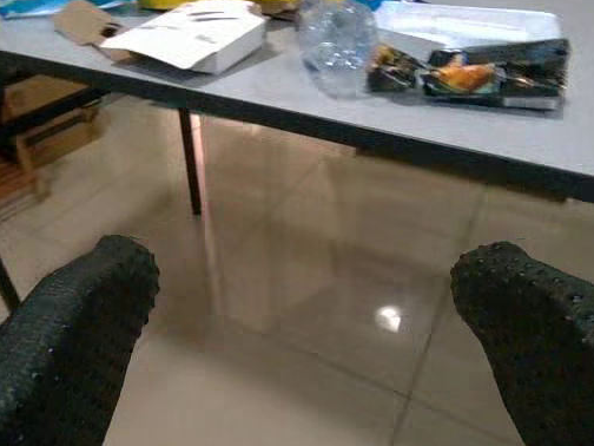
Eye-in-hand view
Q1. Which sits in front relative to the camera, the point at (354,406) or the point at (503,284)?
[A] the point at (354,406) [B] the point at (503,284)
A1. [B]

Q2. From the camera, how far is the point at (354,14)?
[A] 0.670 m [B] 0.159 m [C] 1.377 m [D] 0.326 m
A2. [D]

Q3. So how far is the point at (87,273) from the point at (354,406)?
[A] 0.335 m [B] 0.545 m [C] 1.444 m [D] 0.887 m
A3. [D]

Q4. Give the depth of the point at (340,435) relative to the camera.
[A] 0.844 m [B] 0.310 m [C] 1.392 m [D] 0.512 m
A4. [A]

